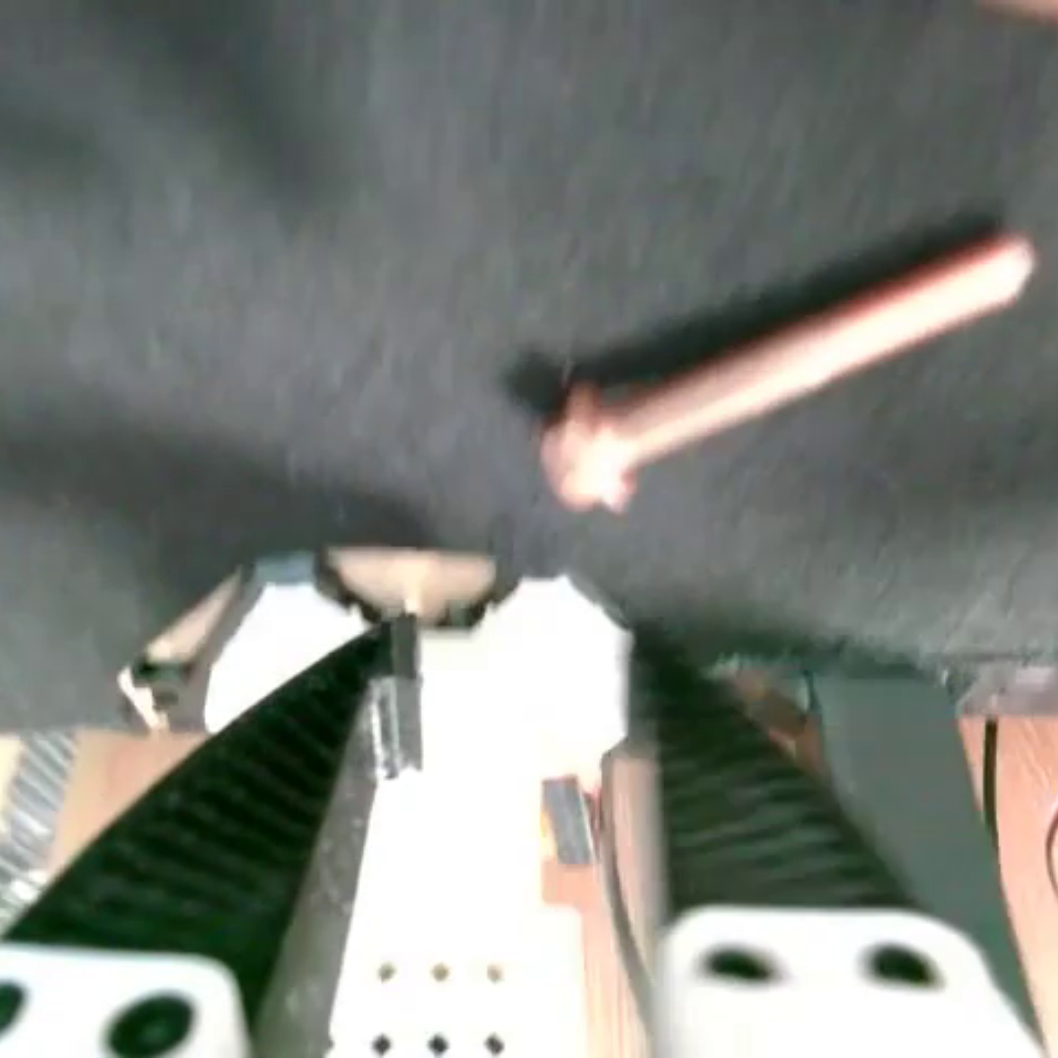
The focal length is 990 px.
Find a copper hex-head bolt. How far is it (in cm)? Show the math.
Position in the image: (598, 441)
Edges: (548, 474), (992, 238)
Size in pixels = sqrt((992 - 548)**2 + (474 - 238)**2) = 503 px
True size ~ 7.4 cm
Depth = focal length * true size / size in pixels = 990 * 7.4 / 503 = 14.6 cm
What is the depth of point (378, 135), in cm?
12.6
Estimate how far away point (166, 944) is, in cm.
8.0
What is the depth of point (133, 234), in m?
0.139
